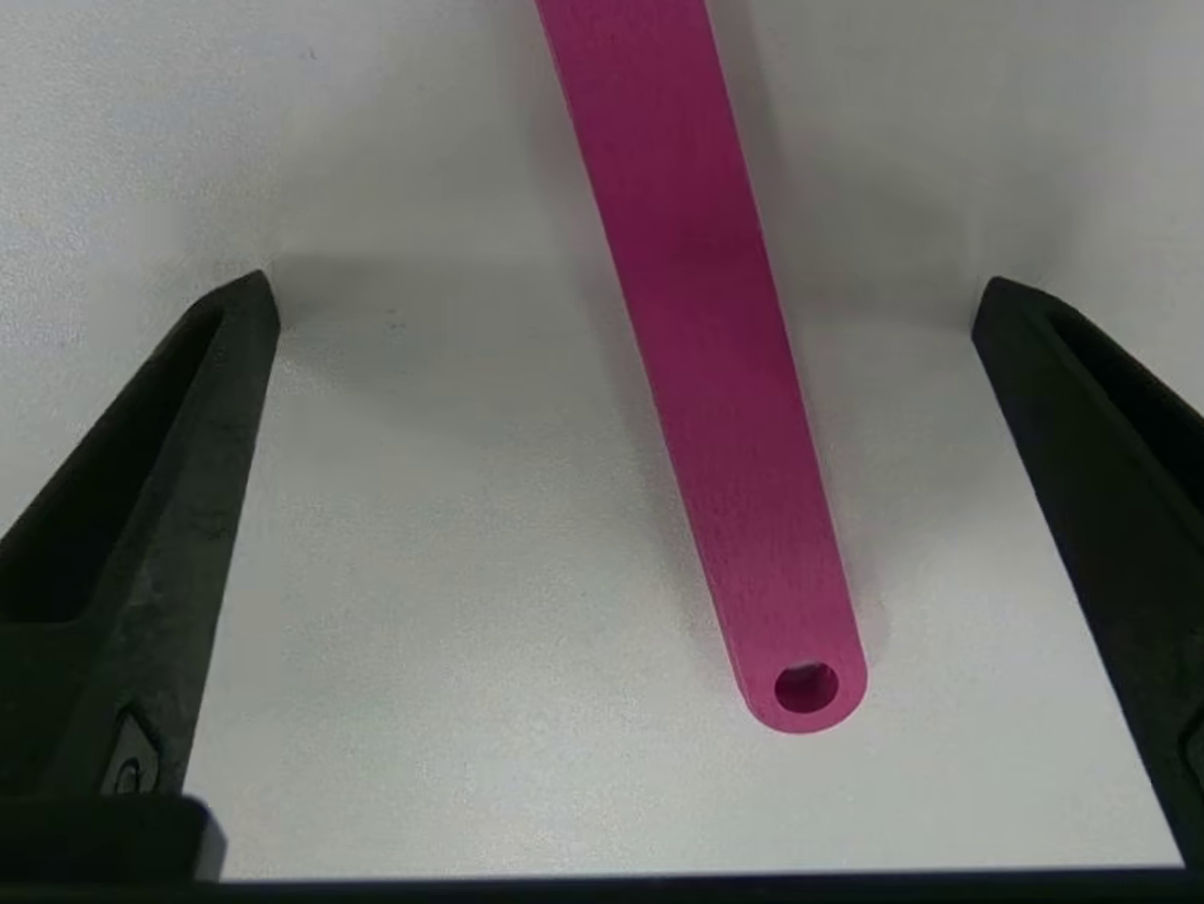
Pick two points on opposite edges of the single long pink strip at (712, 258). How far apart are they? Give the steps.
Physical span ≈ 1.8 cm
Opposite edges: (619, 283), (764, 245)
Span in the image = √((764 − 619)² + (283 − 245)²) = 150 px
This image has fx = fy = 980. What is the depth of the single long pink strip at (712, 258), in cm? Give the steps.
Depth = focal length × physical span / span in the image = 980 × 1.8 / 150 = 11.8 cm
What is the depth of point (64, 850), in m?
0.057
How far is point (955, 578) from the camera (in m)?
0.140
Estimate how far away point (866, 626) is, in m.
0.142
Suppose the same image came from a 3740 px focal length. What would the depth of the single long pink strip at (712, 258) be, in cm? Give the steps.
Depth = focal length × physical span / span in the image = 3740 × 1.8 / 150 = 44.9 cm
